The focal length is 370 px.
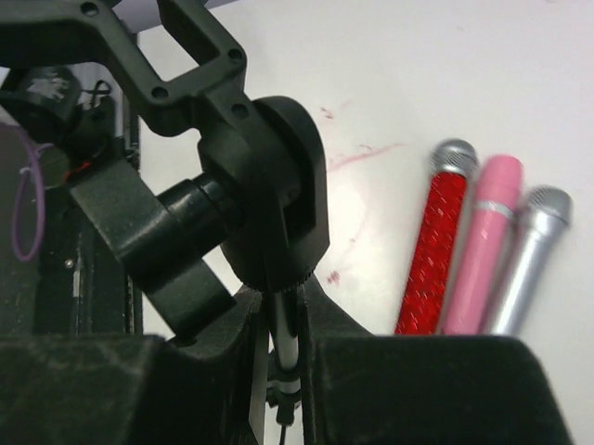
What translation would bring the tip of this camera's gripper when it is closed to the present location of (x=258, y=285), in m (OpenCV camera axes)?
(-0.006, -0.001, -0.038)

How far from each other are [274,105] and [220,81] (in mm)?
21

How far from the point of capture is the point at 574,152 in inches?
16.45

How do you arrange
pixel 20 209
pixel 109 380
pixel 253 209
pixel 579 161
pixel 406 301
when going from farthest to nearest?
1. pixel 20 209
2. pixel 579 161
3. pixel 406 301
4. pixel 253 209
5. pixel 109 380

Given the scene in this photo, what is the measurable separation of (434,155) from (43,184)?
560 millimetres

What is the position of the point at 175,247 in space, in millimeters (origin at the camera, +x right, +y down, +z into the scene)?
(-29, 5, 85)

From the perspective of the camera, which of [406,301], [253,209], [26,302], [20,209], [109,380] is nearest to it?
[109,380]

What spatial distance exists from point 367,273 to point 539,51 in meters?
0.39

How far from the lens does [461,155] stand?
389 mm

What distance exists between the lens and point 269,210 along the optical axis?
9.4 centimetres

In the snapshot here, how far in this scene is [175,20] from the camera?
0.12 meters

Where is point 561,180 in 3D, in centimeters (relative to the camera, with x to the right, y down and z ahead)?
(29.6, -5.0, 40.8)

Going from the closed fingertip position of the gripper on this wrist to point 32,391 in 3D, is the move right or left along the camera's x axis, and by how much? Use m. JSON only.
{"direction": "left", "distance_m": 0.017}

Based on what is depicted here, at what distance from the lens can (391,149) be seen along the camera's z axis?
0.47 meters

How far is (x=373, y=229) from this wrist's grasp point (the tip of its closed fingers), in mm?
292

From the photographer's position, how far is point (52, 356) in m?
0.03

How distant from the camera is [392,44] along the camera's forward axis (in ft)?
1.76

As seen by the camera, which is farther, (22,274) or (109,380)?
(22,274)

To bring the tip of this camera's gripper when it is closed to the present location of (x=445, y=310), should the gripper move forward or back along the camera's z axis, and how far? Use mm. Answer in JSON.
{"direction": "forward", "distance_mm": 214}

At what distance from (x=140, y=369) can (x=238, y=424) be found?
0.04 metres

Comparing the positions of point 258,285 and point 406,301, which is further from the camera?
point 406,301

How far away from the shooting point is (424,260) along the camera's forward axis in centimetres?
36.6

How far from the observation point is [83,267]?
47.6 cm

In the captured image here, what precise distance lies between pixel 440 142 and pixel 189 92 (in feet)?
1.36

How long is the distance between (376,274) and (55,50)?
1.164 feet

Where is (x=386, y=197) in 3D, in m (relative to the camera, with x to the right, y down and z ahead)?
(0.105, -0.032, 0.439)

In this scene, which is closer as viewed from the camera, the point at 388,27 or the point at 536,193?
the point at 536,193
